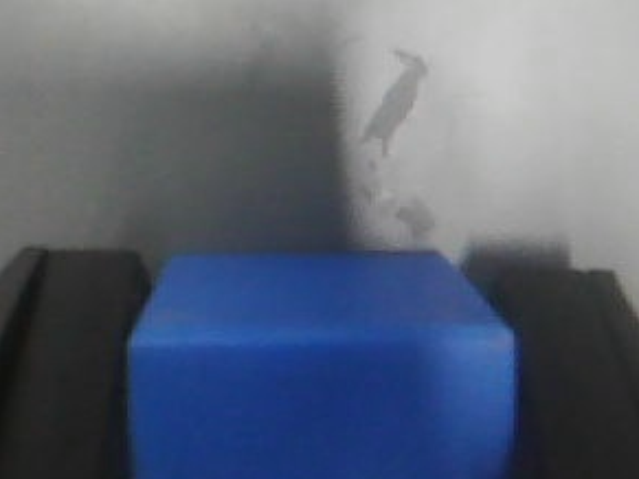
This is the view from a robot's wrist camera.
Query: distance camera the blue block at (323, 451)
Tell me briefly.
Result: Somewhere near 0.099 meters.
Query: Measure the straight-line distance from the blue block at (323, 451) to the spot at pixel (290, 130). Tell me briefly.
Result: Roughly 0.047 meters in a straight line.
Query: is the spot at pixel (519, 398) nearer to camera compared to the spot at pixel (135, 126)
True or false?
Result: True
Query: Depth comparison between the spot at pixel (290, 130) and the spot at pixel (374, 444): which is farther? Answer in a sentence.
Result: I think the spot at pixel (290, 130).
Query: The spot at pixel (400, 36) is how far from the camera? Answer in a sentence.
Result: That's 0.132 meters.
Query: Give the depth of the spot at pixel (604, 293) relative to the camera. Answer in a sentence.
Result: It's about 0.112 meters away.
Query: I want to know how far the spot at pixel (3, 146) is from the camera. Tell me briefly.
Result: About 0.127 meters from the camera.
